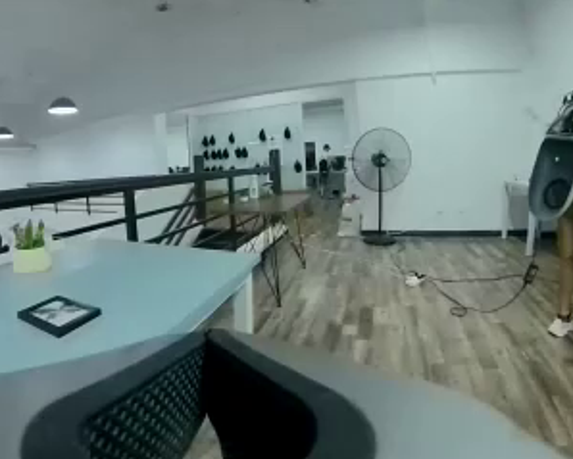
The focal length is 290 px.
### What is the depth value of the point at <0, 310>?
(A) 6 centimeters
(B) 12 centimeters
(C) 23 centimeters
(D) 44 centimeters
(D) 44 centimeters

### Which sits in front relative to the camera, the point at <64, 37> or the point at <345, 350>?
(A) the point at <64, 37>
(B) the point at <345, 350>
(B) the point at <345, 350>

### Is the point at <274, 116> less than 1400 centimeters away from where the picture was taken?
(A) Yes
(B) No
(A) Yes

### how far between the point at <375, 8> and the point at <64, 37>
(A) 866 centimeters
(B) 1640 centimeters
(C) 458 centimeters
(D) 3105 centimeters
(C) 458 centimeters

